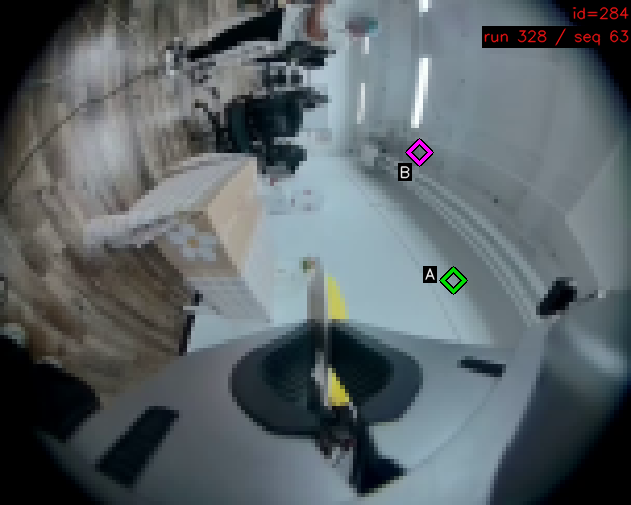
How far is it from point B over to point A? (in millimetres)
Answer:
2682mm
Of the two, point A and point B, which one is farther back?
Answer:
point B
